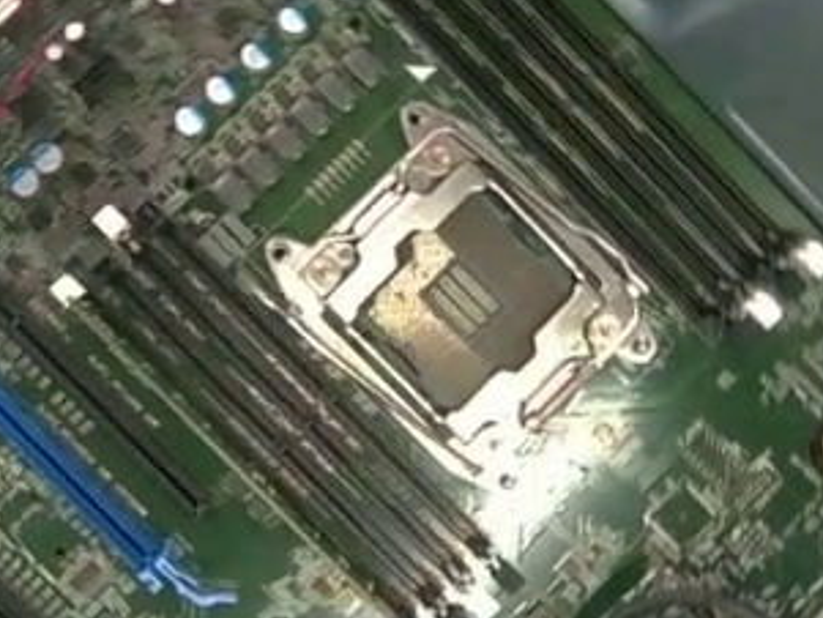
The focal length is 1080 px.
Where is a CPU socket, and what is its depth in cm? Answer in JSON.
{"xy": [452, 291], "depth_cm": 31.9}
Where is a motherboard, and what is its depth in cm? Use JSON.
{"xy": [329, 283], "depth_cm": 31.4}
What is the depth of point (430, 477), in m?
0.319
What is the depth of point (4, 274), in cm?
31.7
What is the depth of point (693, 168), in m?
0.319
